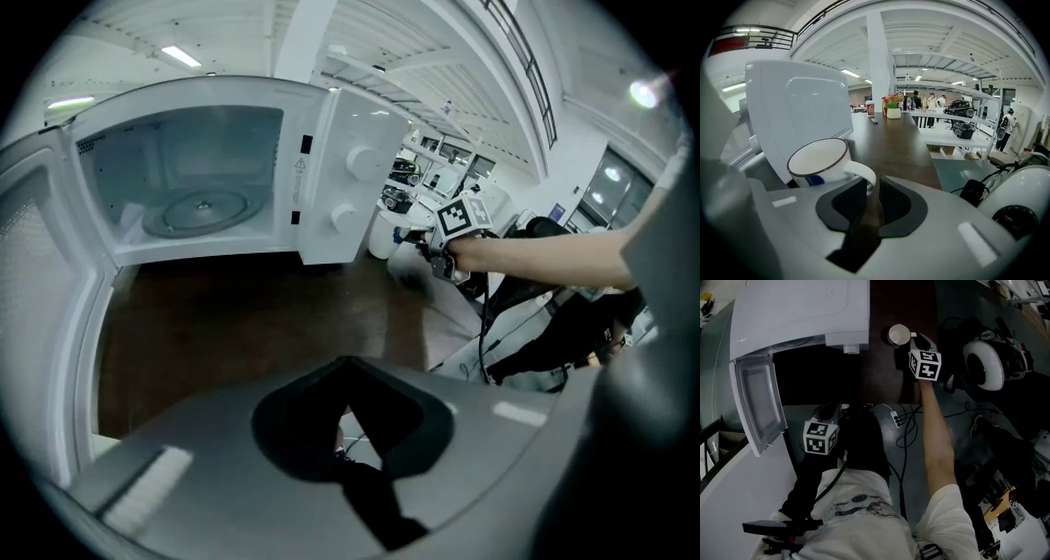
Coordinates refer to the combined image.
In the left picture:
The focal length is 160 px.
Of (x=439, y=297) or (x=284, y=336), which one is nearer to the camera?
(x=284, y=336)

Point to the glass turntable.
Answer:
[203,207]

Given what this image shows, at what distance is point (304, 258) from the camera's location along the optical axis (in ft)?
0.823

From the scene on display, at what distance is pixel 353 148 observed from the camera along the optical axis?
15.2 centimetres

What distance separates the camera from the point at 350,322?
227 mm

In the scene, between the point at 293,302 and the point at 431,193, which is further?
the point at 431,193

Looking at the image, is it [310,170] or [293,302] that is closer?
[310,170]

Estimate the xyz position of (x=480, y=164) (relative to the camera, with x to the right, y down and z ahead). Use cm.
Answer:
(389.3, -346.0, 350.6)

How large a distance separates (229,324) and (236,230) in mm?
141

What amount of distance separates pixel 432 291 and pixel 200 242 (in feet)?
1.411

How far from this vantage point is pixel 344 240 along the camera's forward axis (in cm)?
24.9

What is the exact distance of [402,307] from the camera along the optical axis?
0.279 meters

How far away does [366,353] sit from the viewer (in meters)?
0.201

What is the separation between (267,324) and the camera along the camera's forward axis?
187 mm

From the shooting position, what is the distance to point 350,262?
32.0cm

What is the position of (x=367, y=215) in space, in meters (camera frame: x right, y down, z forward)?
(0.026, -0.094, 0.228)

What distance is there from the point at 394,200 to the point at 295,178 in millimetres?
1946

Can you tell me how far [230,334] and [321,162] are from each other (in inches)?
8.70
